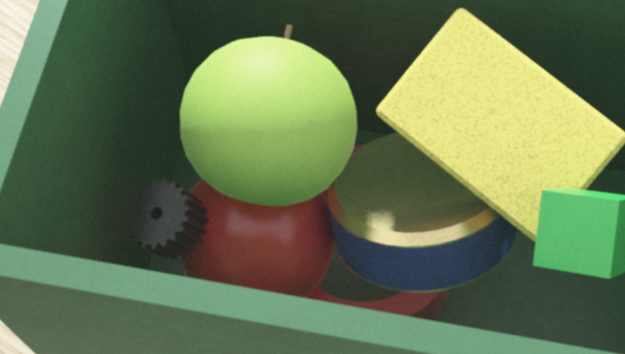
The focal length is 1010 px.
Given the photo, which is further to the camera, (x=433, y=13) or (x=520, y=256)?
(x=520, y=256)

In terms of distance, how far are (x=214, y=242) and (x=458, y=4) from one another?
158 millimetres

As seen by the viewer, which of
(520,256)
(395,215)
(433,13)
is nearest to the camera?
(395,215)

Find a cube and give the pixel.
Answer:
(585,231)

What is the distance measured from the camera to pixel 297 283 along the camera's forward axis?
460 millimetres

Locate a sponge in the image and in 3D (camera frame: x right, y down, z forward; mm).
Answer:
[498,121], at (75, -22, 409)

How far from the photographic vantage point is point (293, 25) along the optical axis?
51.4 cm

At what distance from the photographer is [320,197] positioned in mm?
472

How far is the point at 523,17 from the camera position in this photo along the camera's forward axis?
0.47 meters

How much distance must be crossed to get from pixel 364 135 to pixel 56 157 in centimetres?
24.1

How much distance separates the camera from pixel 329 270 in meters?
0.57

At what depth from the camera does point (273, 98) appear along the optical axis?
1.288ft

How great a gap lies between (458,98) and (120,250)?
0.20m

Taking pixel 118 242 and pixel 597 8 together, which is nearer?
pixel 597 8

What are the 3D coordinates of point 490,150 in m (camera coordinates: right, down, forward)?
(0.072, -0.011, 0.409)

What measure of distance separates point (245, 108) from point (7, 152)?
9.1 cm

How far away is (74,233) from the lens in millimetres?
437

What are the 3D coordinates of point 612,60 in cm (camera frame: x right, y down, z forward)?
(14.5, -5.6, 48.9)

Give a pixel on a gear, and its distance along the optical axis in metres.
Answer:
(166, 219), 0.437 metres

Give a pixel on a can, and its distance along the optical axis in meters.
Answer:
[412,221], 0.433 meters

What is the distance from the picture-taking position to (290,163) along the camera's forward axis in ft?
1.30
